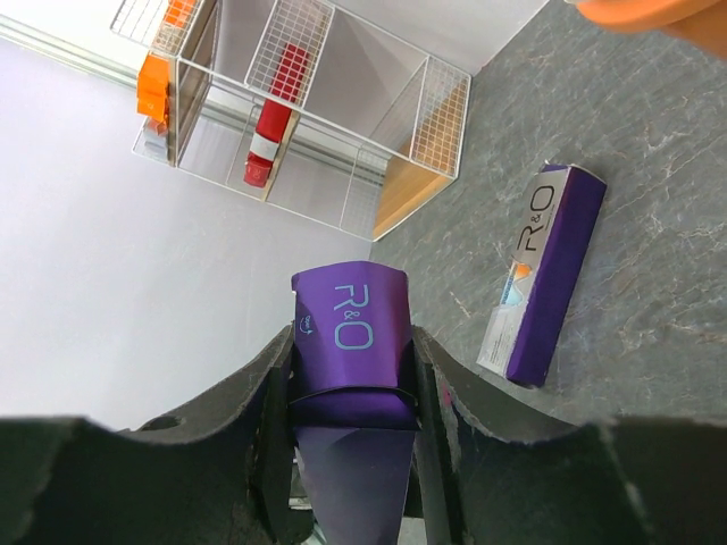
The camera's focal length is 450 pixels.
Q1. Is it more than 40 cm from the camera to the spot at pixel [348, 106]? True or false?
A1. true

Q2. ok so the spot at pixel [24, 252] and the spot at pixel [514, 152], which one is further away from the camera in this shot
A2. the spot at pixel [24, 252]

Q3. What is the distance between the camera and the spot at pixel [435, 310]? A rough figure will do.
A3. approximately 60 cm

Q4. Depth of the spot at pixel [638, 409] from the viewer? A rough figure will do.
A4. approximately 30 cm

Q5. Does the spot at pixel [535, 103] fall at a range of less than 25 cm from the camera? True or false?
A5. false

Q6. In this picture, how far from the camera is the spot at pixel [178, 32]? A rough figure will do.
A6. approximately 55 cm

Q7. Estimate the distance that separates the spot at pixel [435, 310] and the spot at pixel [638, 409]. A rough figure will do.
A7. approximately 32 cm

